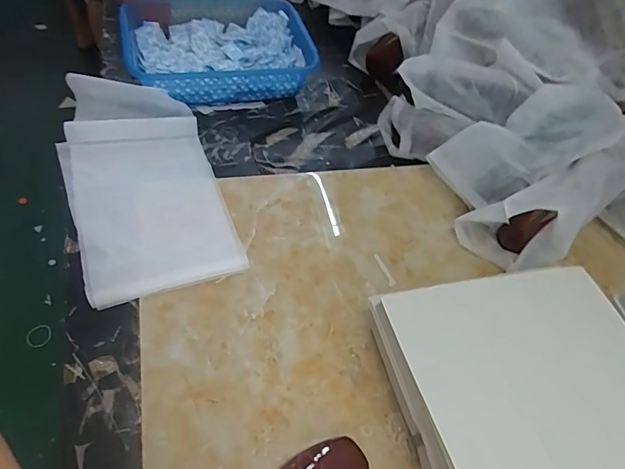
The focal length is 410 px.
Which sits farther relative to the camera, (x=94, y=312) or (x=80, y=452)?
(x=94, y=312)

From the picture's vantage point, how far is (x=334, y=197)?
0.624 metres

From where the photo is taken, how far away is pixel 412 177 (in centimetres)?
68.2

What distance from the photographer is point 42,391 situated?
1043mm

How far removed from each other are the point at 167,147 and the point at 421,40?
52.7 cm

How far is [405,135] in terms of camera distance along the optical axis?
2.290 ft

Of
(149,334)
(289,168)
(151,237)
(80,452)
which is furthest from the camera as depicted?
(289,168)

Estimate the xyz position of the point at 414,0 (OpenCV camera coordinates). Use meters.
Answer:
(0.194, -0.457, 0.854)

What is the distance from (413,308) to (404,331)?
28 mm

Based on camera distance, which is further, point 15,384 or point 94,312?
point 15,384

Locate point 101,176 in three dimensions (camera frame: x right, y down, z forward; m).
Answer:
(-0.318, -0.086, 0.588)

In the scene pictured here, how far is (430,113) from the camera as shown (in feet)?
2.227

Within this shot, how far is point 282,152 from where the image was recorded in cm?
70.7

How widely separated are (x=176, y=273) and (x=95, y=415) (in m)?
0.184

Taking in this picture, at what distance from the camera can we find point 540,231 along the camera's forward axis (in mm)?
588

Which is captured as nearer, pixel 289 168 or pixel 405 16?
pixel 289 168

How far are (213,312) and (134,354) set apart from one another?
0.103m

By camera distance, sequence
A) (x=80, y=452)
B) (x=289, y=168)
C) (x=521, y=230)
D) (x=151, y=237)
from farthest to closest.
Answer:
(x=289, y=168), (x=521, y=230), (x=151, y=237), (x=80, y=452)

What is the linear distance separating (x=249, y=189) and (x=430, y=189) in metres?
0.284

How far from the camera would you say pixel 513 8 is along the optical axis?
31.29 inches

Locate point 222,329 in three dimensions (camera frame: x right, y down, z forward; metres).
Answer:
(-0.110, 0.115, 0.479)

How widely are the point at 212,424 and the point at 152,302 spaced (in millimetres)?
163

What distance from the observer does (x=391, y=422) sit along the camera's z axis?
46.0 cm
